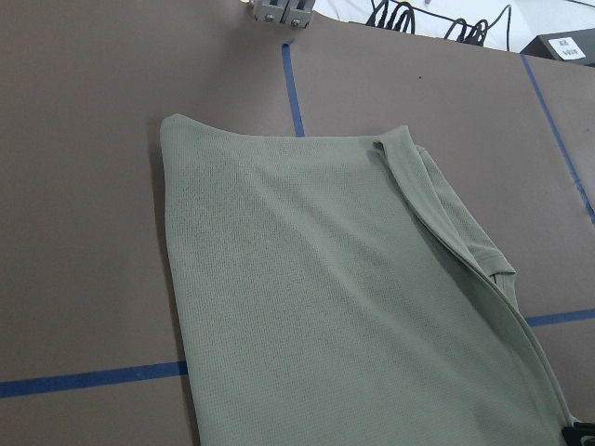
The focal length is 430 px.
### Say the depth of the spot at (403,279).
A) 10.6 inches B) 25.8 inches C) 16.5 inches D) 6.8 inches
C

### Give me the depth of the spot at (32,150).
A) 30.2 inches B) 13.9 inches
B

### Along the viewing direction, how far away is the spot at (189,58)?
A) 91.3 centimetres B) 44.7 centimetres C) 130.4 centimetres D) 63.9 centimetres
B

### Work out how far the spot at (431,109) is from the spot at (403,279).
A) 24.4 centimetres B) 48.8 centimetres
A

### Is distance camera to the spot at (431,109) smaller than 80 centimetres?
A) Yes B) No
A

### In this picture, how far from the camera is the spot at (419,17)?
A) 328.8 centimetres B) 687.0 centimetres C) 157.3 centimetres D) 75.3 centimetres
D

